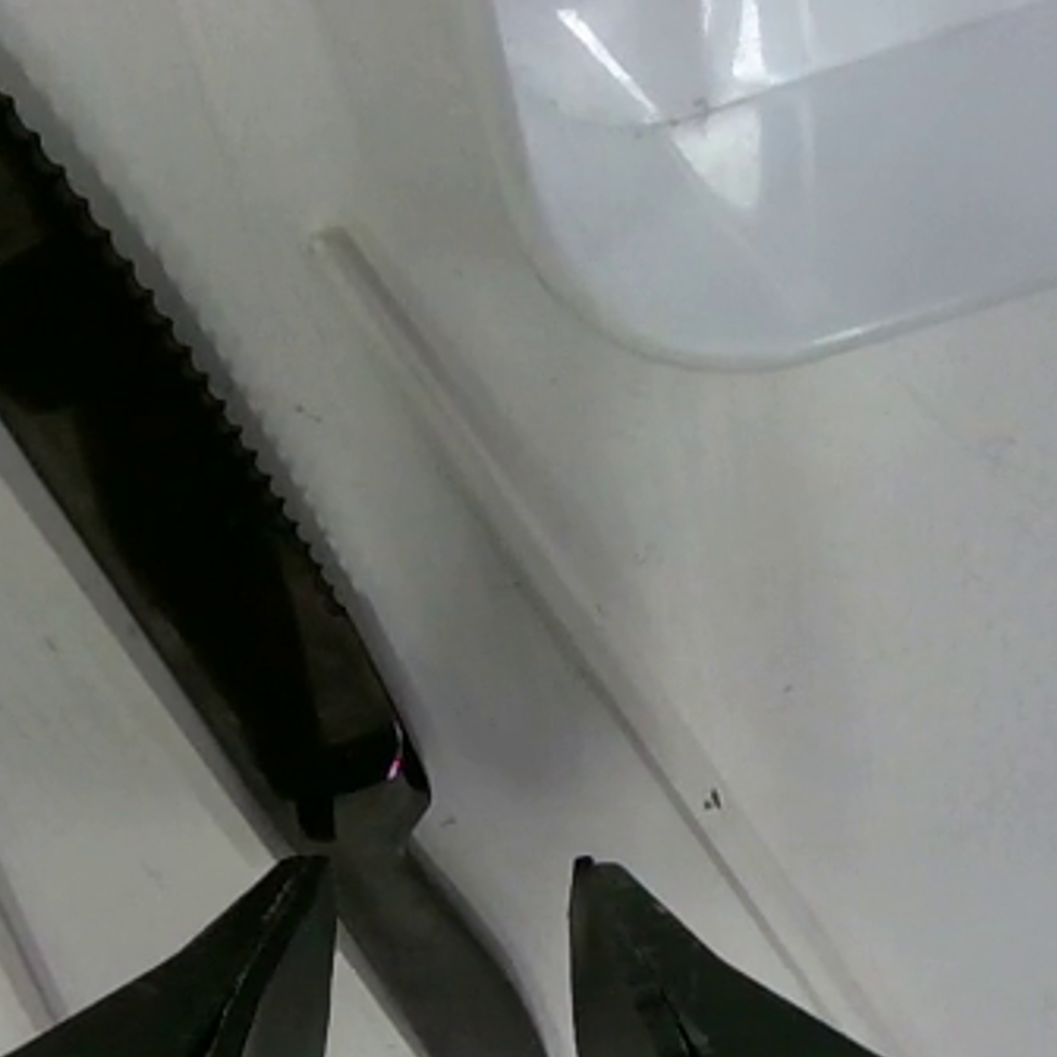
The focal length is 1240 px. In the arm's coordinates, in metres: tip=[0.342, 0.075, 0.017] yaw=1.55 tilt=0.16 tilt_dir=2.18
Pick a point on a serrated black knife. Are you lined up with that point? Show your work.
Serrated black knife: pixel (73, 353)
Where the gripper would land: (434, 818)
Error right in the image ≈ -0.030 m
Error up in the image ≈ 0.066 m
Image right, in the arm's axes = (cos(yaw), sin(yaw)) = (cos(1.55), sin(1.55)) = (0.021, 1.000)
Image up, in the arm's axes = (-sin(yaw), cos(yaw)) = (-1.000, 0.021)
Move = error right * image right + error up * image up = -0.030 * (0.021, 1.000) + 0.066 * (-1.000, 0.021) = (-0.067, -0.029) m
New position = tip + move = (0.342, 0.075) + (-0.067, -0.029) = (0.275, 0.046) m
Length of the move = sqrt((-0.067)^2 + (-0.029)^2) = 0.073 m
Lined up (within 0.02 m)? 0.073 >= 0.02, so no
